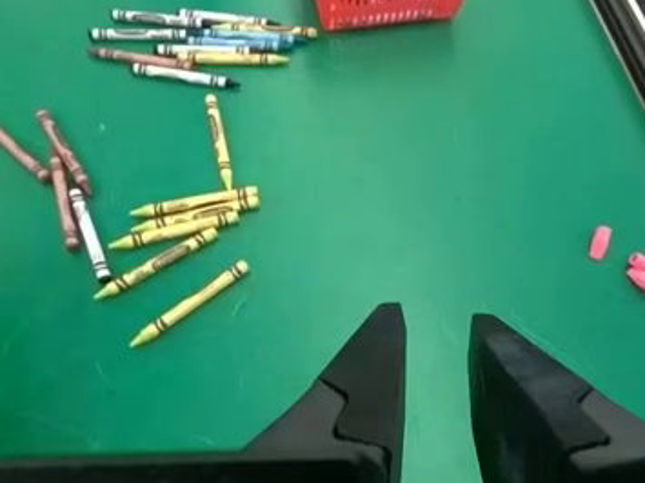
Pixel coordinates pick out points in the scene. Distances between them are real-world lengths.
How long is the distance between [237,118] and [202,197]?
81mm

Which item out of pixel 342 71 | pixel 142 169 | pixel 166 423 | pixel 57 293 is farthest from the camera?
pixel 342 71

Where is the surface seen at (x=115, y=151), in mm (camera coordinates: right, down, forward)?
(-159, -70, 473)

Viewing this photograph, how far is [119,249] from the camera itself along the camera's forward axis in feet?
1.422

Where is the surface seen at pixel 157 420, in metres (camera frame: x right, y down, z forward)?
(-0.101, 0.111, 0.380)

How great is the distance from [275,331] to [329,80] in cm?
22.7

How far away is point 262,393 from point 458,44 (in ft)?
1.157

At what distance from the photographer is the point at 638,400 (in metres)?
0.376

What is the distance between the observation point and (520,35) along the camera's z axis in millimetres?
535

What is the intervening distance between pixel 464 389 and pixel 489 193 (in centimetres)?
15.7

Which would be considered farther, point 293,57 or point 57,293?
point 293,57

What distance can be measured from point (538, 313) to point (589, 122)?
189 mm

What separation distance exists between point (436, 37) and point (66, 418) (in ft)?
1.394

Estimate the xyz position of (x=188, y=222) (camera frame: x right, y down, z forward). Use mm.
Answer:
(-95, -14, 437)

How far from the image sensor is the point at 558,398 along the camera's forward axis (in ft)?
0.227

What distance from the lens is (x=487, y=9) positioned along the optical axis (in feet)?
1.807

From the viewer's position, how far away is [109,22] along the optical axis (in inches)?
21.20

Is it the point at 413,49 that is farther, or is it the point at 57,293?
the point at 413,49

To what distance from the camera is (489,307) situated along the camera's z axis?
0.410 m

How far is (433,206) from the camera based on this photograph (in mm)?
449

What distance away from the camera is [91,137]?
1.574ft

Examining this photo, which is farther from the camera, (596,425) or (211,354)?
(211,354)

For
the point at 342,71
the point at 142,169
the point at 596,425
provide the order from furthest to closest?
1. the point at 342,71
2. the point at 142,169
3. the point at 596,425
